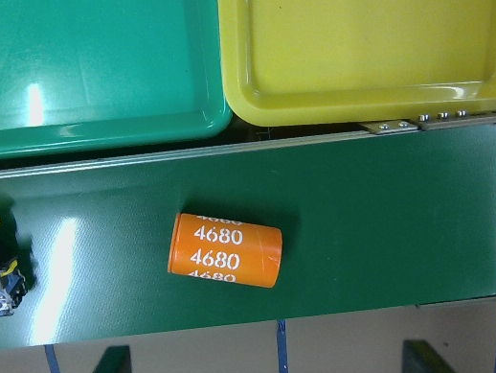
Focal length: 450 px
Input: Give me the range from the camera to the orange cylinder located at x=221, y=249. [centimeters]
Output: The depth is 32.7 centimeters.
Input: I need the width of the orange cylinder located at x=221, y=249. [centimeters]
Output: Probably around 4.5 centimeters.
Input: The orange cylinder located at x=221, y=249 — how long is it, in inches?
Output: Probably 3.2 inches.
